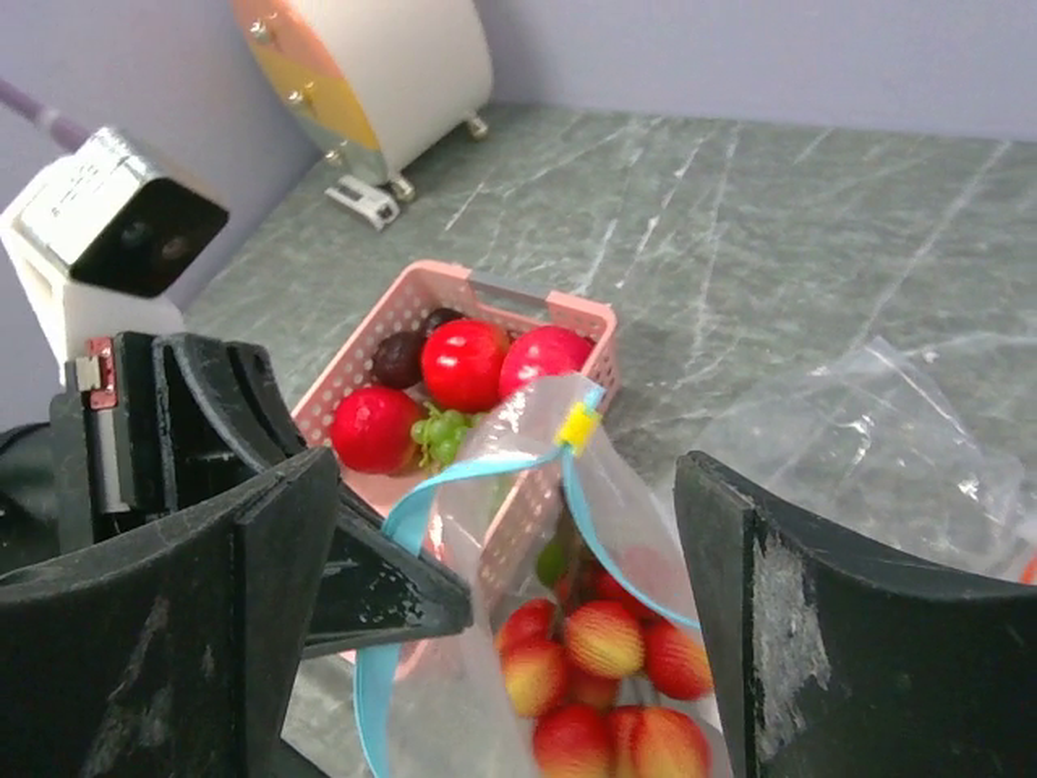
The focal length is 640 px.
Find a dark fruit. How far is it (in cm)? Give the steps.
Location: (397, 355)
Endpoints: (394, 388), (399, 333)
Size in the image = sqrt((399 - 394)**2 + (388 - 333)**2) = 55 px
Physical size ~ 4.7 cm
Distance from the camera = focal length * physical size / size in the image = 640 * 4.7 / 55 = 54.7 cm
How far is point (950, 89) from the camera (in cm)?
55.7
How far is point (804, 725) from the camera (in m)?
0.08
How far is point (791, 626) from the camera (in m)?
0.08
